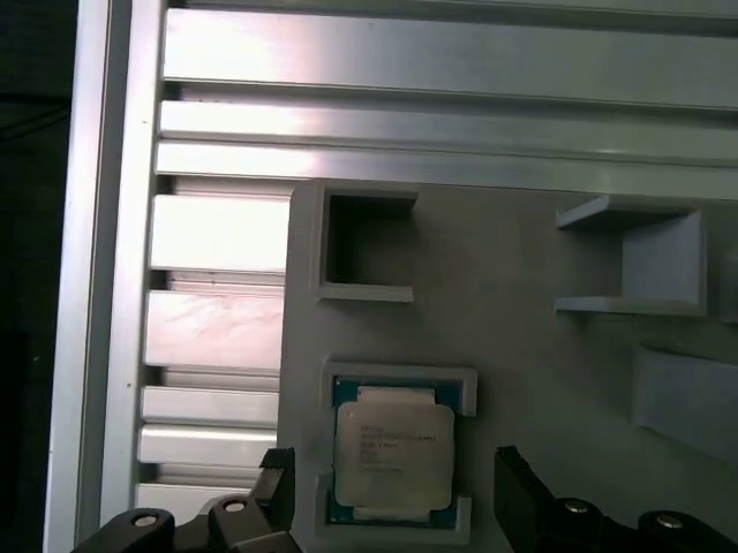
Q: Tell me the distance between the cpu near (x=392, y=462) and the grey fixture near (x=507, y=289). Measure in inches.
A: 3 in
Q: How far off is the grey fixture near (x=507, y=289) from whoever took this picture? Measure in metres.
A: 0.18 m
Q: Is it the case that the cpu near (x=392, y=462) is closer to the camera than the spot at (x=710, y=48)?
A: yes
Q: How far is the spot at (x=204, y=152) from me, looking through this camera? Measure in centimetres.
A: 19 cm
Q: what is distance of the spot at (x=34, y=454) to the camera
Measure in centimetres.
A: 100 cm
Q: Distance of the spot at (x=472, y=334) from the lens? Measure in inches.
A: 7 in
